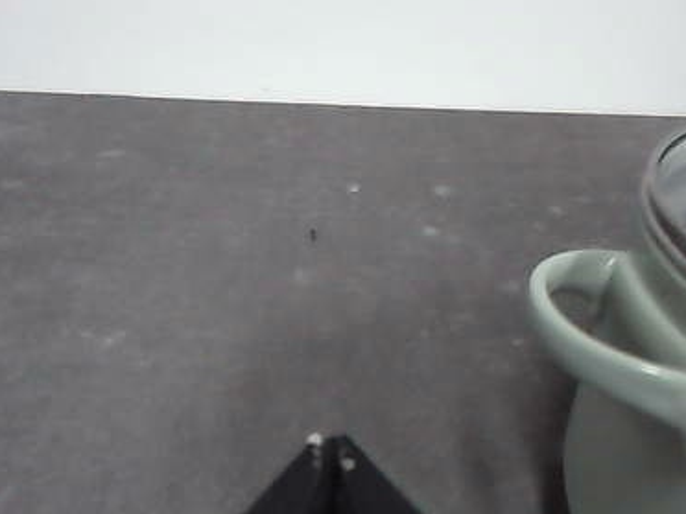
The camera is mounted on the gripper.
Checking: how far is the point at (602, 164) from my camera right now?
0.648 m.

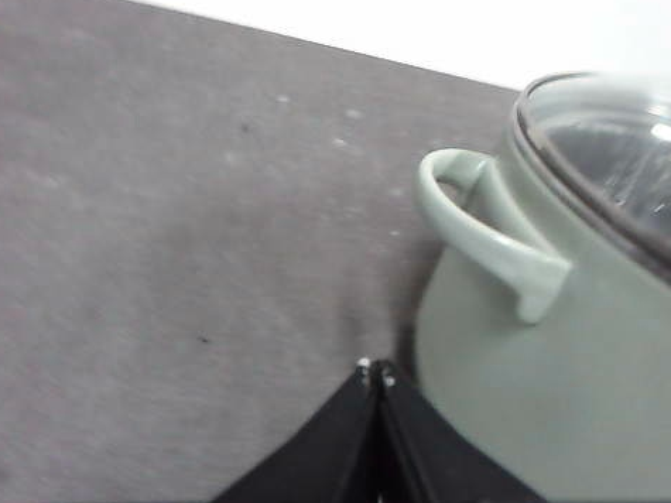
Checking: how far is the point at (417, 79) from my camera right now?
0.698 m.

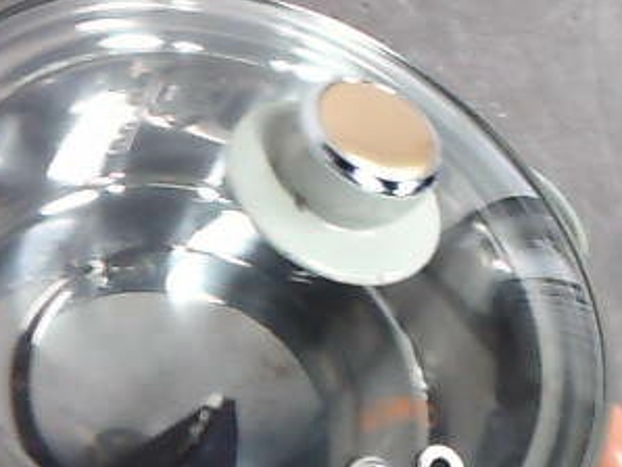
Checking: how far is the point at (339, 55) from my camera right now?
0.380 m.

